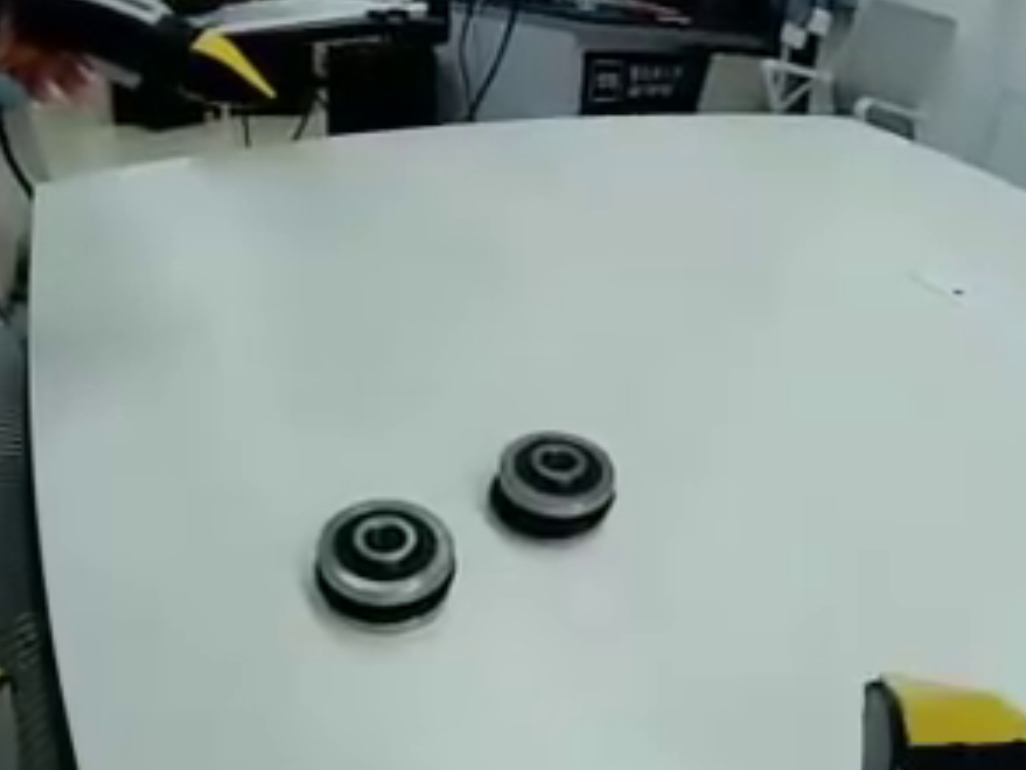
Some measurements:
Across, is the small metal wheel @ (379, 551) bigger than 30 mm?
Yes.
